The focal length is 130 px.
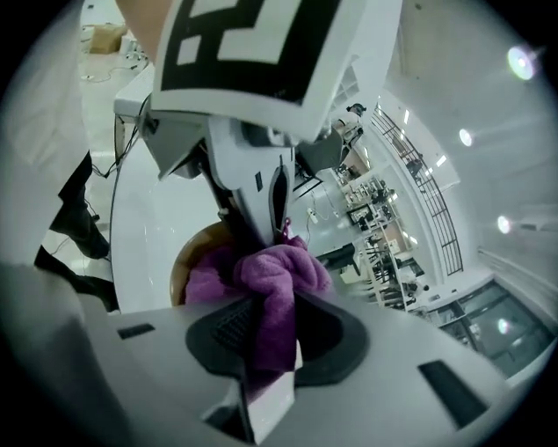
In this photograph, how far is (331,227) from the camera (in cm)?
212.2

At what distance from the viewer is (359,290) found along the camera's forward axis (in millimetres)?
1966

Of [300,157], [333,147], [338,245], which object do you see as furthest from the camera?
[338,245]

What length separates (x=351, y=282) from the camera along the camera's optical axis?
5.141 ft

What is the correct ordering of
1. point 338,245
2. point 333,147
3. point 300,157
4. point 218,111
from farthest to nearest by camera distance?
1. point 338,245
2. point 300,157
3. point 333,147
4. point 218,111

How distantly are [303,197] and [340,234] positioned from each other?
114.3cm

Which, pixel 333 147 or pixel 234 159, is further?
pixel 333 147

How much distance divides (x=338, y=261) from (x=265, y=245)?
178mm

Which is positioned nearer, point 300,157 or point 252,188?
point 252,188

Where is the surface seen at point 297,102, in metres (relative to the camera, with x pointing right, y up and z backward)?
(0.012, 0.080, -0.068)

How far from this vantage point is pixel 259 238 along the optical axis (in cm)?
11.2

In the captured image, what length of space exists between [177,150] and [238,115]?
4.7 centimetres

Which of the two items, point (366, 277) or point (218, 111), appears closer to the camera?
point (218, 111)

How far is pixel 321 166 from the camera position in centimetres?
107.5

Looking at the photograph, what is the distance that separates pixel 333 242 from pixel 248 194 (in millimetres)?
2040

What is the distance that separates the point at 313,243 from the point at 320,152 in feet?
3.089

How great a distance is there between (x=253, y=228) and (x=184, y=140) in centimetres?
8.2

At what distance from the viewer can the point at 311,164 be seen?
1.131m

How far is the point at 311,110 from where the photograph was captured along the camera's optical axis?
6.8cm

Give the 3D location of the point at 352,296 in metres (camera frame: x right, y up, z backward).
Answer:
(1.097, -1.086, -1.673)

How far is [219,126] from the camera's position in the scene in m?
0.067

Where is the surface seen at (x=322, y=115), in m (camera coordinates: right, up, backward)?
(0.028, 0.070, -0.069)

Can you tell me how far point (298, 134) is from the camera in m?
0.069
